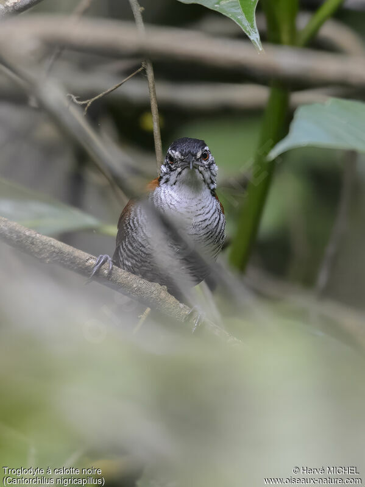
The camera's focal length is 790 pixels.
Can you measure the diagonal branch located at <103, 93> to the bird located at <185, 216>? Round it.
The diagonal branch located at <103, 93> and the bird located at <185, 216> sit about 7 cm from each other.
What is the true 3D distance from the point at <157, 374> to the point at <44, 220>? Round it.
The straight-line distance between the point at <157, 374> and the point at <44, 220> is 20 cm.
closer to camera: the diagonal branch located at <103, 93> or the point at <44, 220>?
Weighing the diagonal branch located at <103, 93> against the point at <44, 220> for camera distance, the nearer is the diagonal branch located at <103, 93>.
How far is the bird from me, looking through this camera? Round it.
The z-distance from the camera to the bird is 37 cm.
How far into the scene is the point at <157, 374>, counting from the camera? Round it.
Looking through the camera, the point at <157, 374> is about 23 cm away.
How far into the scene is the point at <230, 376>, counting from the camera? Round it.
The depth of the point at <230, 376> is 23 cm.
Distance, the point at <157, 408> to the point at <230, 376>? Round it.
The Euclidean distance from the point at <157, 408> to the point at <230, 376> measures 2 cm.
Guess how far the point at <157, 408> is from the lens. Round it.
The distance between the lens and the point at <157, 408> is 23 cm.
